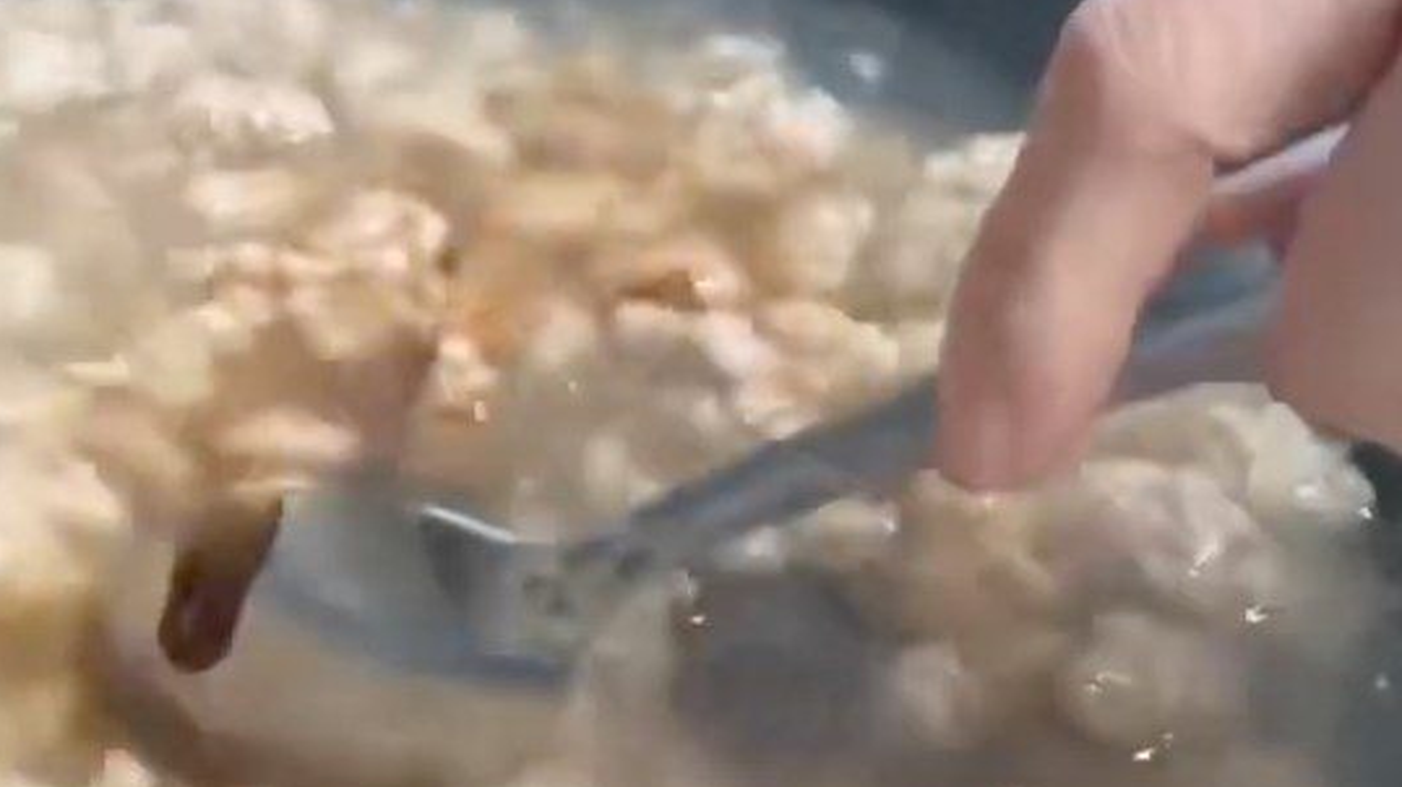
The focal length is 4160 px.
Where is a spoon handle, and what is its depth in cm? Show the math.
Position in the image: (908, 431)
Endpoints: (574, 566), (1267, 300)
Apparent span = √((1267 - 574)² + (566 - 300)²) = 742 px
Physical span ≈ 8.2 cm
Depth = focal length × physical span / apparent span = 4160 × 8.2 / 742 = 46.0 cm
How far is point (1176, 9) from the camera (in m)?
0.392
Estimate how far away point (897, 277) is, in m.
0.546
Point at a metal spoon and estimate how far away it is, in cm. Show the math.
Position in the image: (572, 590)
Endpoints: (298, 621), (1259, 324)
Apparent span = √((1259 - 298)² + (621 - 324)²) = 1006 px
Physical span ≈ 11.9 cm
Depth = focal length × physical span / apparent span = 4160 × 11.9 / 1006 = 49.2 cm
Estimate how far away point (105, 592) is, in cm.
50.4
